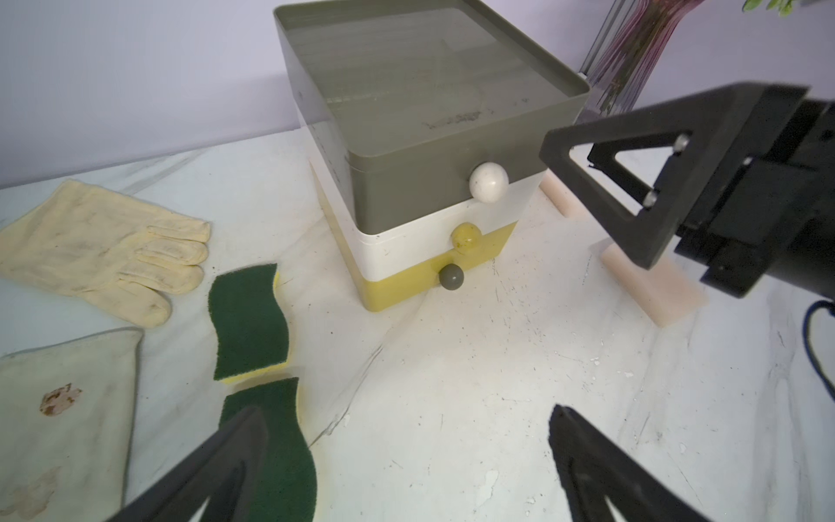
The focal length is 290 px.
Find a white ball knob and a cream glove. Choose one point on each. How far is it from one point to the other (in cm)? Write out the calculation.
White ball knob: pixel (488, 178), depth ≈ 21.4 cm
Cream glove: pixel (100, 247), depth ≈ 35.8 cm
Gap across the image ≈ 43.7 cm
Depth gap = 35.8 - 21.4 = 14.4 cm
Distance = sqrt(gap across the image^2 + depth gap^2) = sqrt(43.7^2 + 14.4^2) = 46.0 cm
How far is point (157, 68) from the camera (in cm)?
39.8
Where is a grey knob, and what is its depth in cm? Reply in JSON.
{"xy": [450, 274], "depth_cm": 32.9}
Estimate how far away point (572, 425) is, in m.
0.085
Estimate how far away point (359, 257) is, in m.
0.268
